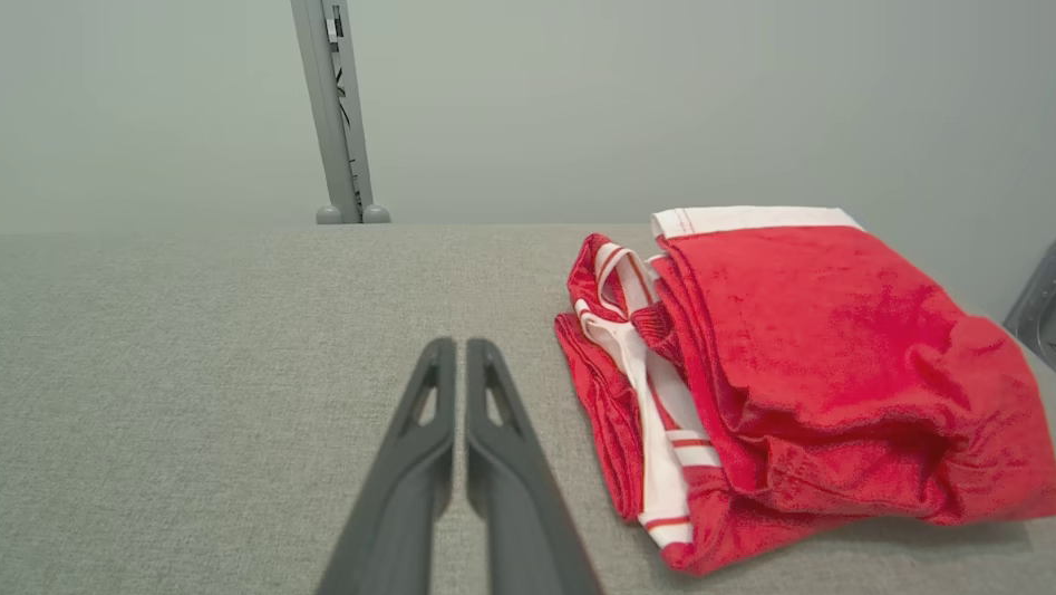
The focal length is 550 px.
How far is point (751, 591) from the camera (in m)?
0.213
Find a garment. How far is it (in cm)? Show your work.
Position in the image: (809, 358)
Edge pixels: (585, 409), (1009, 338)
Size in pixels = √((1009 - 585)² + (409 - 338)²) = 430 px
Physical size ≈ 18.7 cm
Distance = focal length · physical size / size in pixels = 550 · 18.7 / 430 = 23.9 cm
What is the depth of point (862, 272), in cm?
26.6
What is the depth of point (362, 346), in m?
0.328
